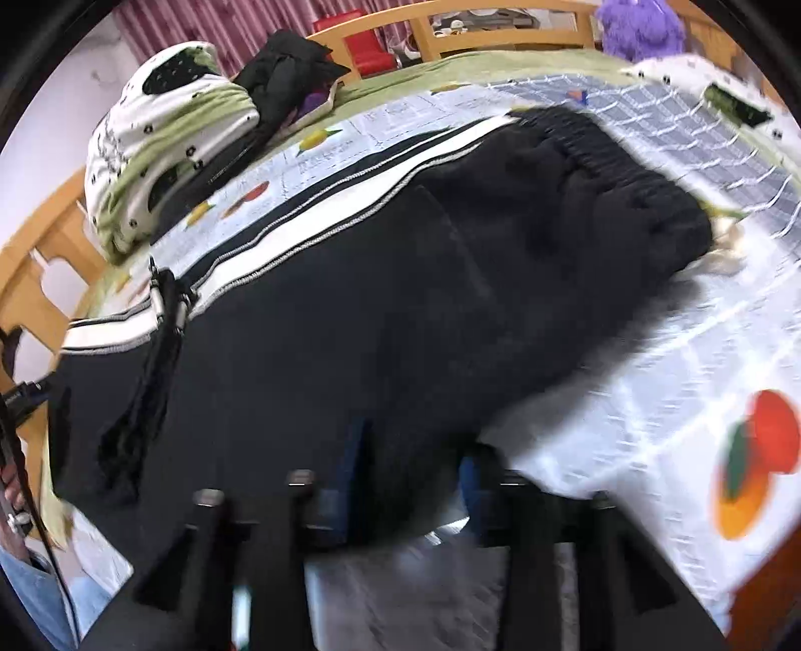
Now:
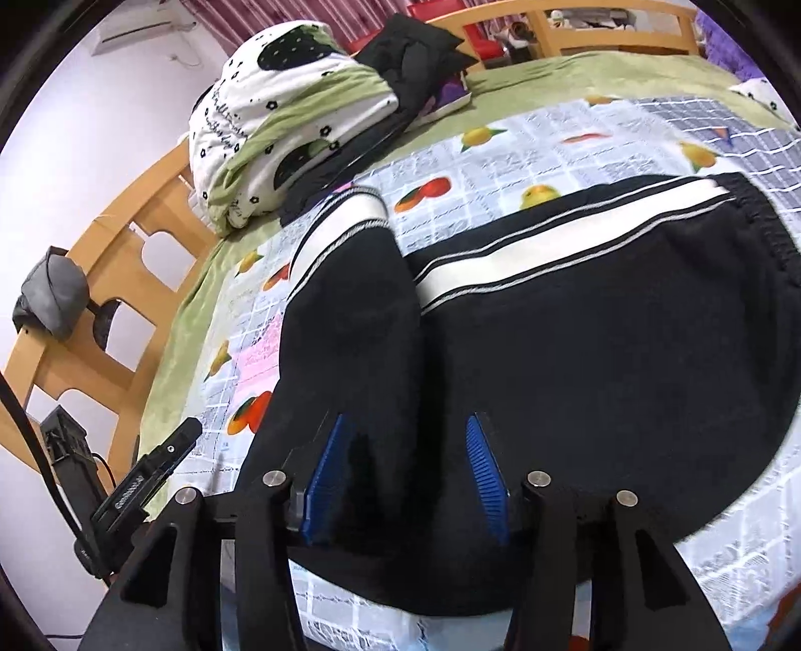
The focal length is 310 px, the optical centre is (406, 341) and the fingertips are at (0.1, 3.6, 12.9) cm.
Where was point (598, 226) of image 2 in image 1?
[358, 193]
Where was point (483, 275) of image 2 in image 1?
[248, 266]
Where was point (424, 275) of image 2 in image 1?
[209, 273]
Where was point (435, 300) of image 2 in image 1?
[210, 295]
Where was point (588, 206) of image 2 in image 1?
[350, 177]
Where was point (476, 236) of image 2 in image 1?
[253, 229]
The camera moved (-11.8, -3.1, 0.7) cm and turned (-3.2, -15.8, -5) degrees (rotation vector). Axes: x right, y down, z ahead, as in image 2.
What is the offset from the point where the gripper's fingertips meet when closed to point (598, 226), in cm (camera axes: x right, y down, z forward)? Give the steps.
In image 1: (358, 193)
Lens distortion: too large to triangulate
Depth ≈ 19.5 cm
Right of the camera ≈ 15.0 cm
Down from the camera ≈ -9.0 cm
Offset = (right, down, depth) - fingertips = (15.0, -9.0, 19.5) - (0.1, 3.6, 12.9) = (14.9, -12.6, 6.6) cm
If I closed now, would that point be between the fingertips? no
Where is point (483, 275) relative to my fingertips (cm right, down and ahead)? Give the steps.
In image 1: (248, 266)
Lens distortion: too large to triangulate
Depth ≈ 23.5 cm
Right of the camera ≈ 6.1 cm
Down from the camera ≈ -5.2 cm
Offset = (right, down, depth) - fingertips = (6.1, -5.2, 23.5) - (0.1, 3.6, 12.9) = (6.0, -8.8, 10.6) cm
If I closed now, would that point be between the fingertips? no
